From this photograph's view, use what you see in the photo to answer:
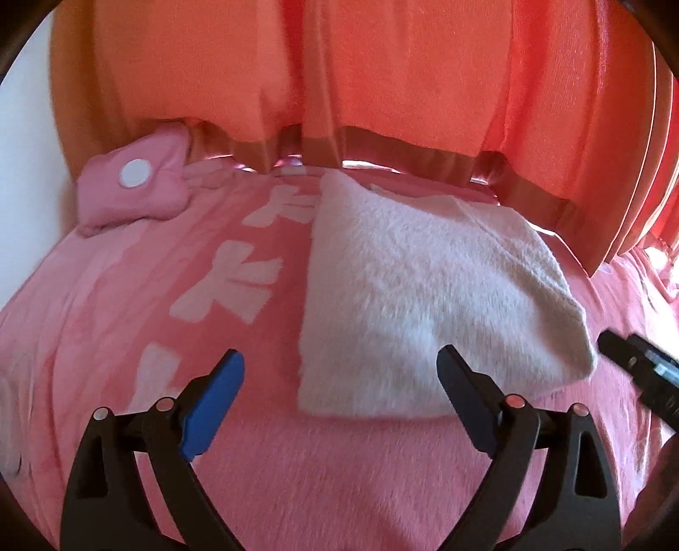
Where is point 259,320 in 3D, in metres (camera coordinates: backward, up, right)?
(-0.207, -0.034, -0.064)

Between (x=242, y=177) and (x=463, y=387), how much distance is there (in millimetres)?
395

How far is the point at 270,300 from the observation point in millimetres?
223

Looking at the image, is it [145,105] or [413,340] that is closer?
[413,340]

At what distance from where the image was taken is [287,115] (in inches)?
12.58

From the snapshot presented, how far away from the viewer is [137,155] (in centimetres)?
26.0

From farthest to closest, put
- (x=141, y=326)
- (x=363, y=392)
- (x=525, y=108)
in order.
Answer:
(x=525, y=108) > (x=141, y=326) > (x=363, y=392)

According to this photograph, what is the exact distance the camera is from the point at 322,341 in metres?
0.14

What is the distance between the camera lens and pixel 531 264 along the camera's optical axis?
0.577 feet

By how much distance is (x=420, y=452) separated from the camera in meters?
0.14

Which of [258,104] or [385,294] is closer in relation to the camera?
[385,294]

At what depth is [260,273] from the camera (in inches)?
9.63

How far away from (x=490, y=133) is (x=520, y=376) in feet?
1.22

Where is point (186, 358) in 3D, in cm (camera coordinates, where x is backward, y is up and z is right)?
(-17.4, -6.3, -11.9)

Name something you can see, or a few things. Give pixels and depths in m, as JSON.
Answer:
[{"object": "folded white fluffy garment", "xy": [429, 297], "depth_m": 0.140}, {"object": "pink bedspread", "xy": [331, 475], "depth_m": 0.128}, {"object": "small pink cushion", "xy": [136, 187], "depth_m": 0.267}]

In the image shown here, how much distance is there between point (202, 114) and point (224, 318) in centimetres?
28.0

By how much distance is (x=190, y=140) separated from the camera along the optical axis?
301 millimetres

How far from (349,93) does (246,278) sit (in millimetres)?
278
